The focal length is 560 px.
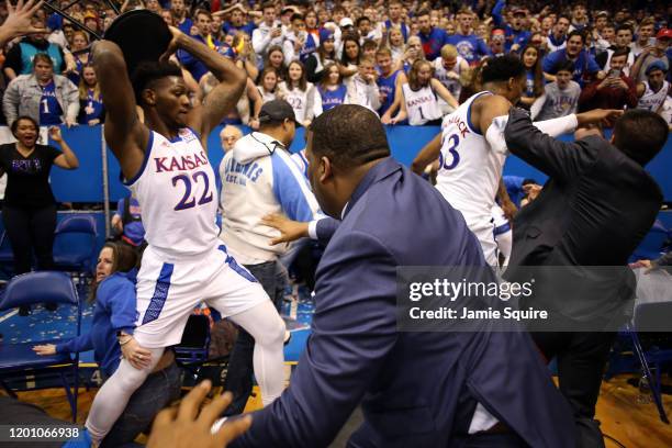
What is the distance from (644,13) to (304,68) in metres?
11.8

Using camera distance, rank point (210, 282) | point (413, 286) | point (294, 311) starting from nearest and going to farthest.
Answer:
point (413, 286) → point (210, 282) → point (294, 311)

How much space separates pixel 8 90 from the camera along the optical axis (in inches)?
259

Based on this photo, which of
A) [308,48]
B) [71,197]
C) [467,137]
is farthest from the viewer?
[308,48]

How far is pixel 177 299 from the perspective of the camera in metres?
2.74

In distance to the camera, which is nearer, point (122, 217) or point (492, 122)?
point (492, 122)

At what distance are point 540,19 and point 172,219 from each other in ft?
38.4

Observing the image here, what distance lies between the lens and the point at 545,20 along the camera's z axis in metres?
10.9

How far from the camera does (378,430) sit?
146 centimetres

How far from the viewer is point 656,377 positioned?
3.75m

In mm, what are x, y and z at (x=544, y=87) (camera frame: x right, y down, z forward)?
(2819, -1852, 7535)

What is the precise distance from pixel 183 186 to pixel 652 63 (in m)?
7.81

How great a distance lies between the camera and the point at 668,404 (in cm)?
388

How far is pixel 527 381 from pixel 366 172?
26.5 inches

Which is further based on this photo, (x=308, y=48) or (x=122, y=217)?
(x=308, y=48)

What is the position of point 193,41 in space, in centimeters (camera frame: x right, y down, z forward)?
(-78, -101, 307)

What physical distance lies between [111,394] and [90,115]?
5.25 m

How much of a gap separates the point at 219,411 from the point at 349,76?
6.72m

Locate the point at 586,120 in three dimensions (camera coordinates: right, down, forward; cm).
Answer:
(136, -56, 301)

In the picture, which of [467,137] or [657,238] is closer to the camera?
[467,137]

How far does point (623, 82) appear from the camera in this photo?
288 inches

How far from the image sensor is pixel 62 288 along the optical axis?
13.2ft

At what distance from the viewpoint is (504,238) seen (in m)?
3.99
